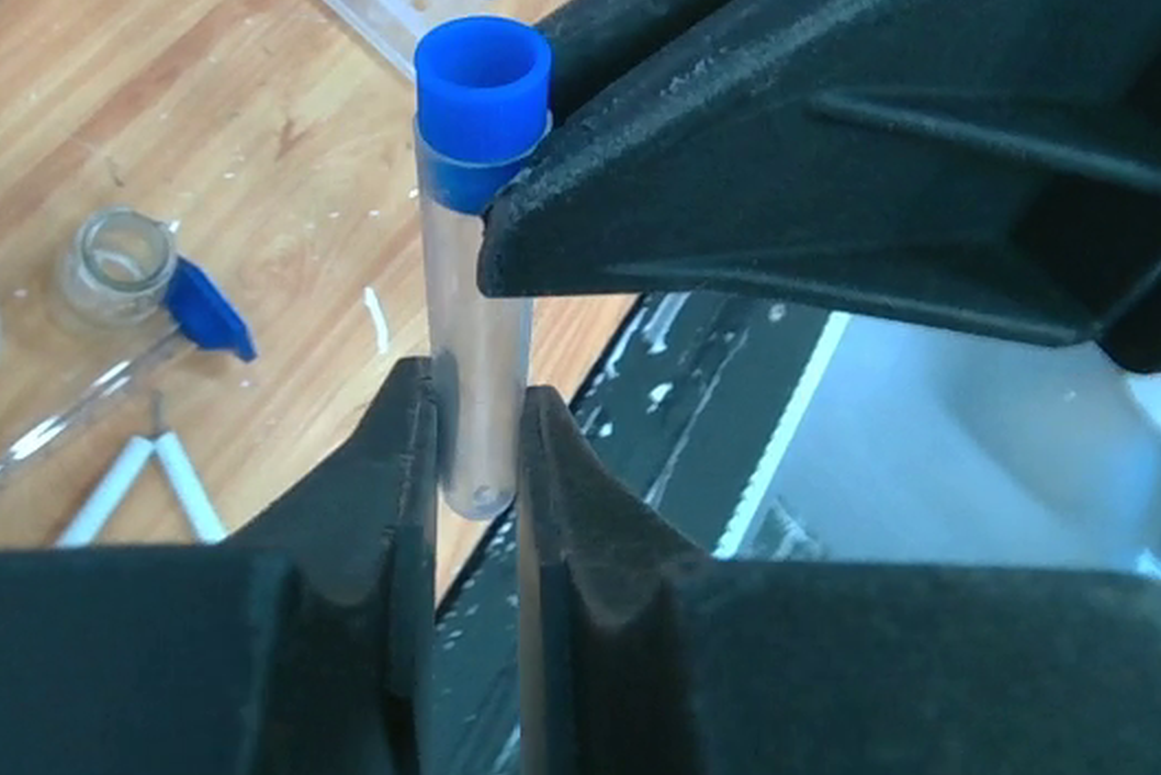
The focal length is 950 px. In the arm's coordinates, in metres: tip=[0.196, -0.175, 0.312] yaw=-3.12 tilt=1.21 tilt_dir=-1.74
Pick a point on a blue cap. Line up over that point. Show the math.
Blue cap: at (481, 119)
Spot straight below the gripper: (180, 494)
Offset right in the picture ≈ -0.030 m (measured parallel to the ground, though from here the point appears right of the landing spot)
Offset up in the picture ≈ 0.013 m
Picture right, in the arm's axes = (cos(yaw), sin(yaw)) = (cos(-3.12), sin(-3.12)) = (-1.000, -0.022)
Picture up, in the arm's axes = (-sin(yaw), cos(yaw)) = (0.022, -1.000)
Move = offset right × picture right + offset up × picture up = -0.030 × (-1.000, -0.022) + 0.013 × (0.022, -1.000) = (0.030, -0.012) m
Goal = tip + move = (0.196, -0.175) + (0.030, -0.012) = (0.226, -0.187) m
Distance to move = √(0.030² + (-0.012)²) = 0.032 m
Lined up before moving (within 0.02 m)? 0.032 ≥ 0.02, so no
